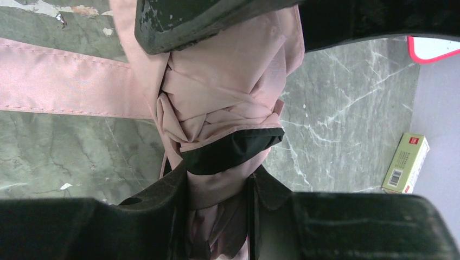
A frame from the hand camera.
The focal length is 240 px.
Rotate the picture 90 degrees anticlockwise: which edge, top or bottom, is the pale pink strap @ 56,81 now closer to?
bottom
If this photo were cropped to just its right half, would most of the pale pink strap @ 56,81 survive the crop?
no
